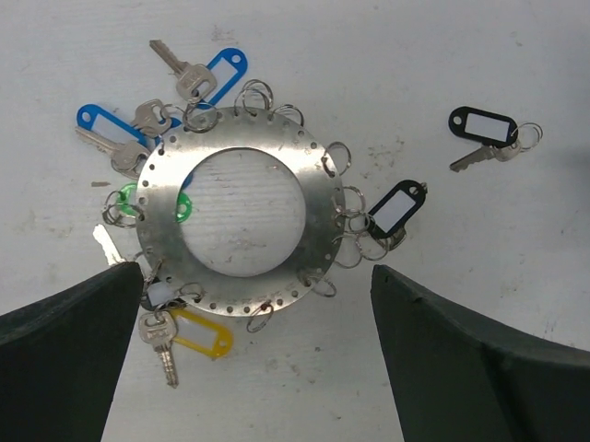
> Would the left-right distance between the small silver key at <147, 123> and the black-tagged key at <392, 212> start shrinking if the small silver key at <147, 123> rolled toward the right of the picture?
yes
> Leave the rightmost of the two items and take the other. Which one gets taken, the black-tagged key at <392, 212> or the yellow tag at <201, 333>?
the yellow tag
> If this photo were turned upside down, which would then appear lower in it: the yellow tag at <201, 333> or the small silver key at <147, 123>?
the small silver key
